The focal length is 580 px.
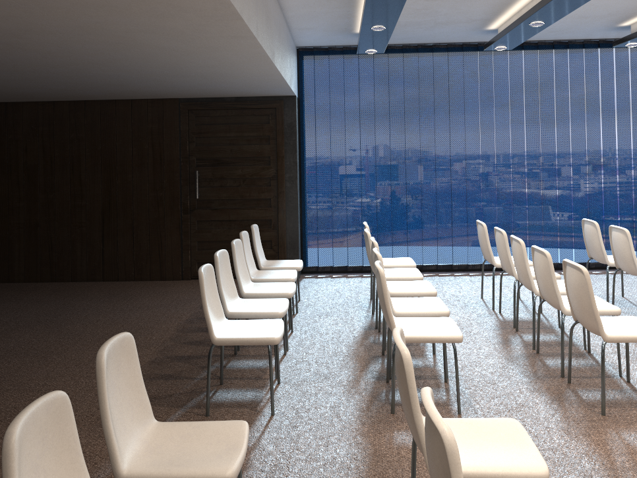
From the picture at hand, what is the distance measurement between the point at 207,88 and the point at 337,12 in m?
1.80

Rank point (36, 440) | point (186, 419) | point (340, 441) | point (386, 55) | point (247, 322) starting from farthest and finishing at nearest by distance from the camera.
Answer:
point (386, 55) > point (247, 322) > point (186, 419) > point (340, 441) > point (36, 440)

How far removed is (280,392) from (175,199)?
14.0 ft

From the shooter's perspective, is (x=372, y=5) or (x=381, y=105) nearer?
(x=372, y=5)

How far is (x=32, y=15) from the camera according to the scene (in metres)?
3.16

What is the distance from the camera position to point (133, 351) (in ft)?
8.48

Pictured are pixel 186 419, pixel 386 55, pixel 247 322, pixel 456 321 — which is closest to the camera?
pixel 186 419

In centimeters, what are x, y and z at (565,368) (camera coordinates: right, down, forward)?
(184, 95, 451)

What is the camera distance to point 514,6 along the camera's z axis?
18.8 ft

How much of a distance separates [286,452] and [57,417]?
171 cm

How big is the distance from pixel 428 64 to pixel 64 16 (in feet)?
18.1

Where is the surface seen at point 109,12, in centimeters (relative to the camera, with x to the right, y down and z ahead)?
(-118, -127, 312)

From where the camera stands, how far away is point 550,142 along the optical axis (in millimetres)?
7769

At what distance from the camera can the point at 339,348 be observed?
200 inches

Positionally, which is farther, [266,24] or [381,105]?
[381,105]

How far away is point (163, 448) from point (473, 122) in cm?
641

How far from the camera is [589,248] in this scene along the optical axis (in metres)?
6.29

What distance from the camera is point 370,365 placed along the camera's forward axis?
4666mm

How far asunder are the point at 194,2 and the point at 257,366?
284 centimetres

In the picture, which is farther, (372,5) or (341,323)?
(341,323)

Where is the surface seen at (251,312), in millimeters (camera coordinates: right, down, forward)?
(-498, 535, 4448)

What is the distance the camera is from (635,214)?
7842mm

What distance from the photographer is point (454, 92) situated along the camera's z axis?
7.71 meters
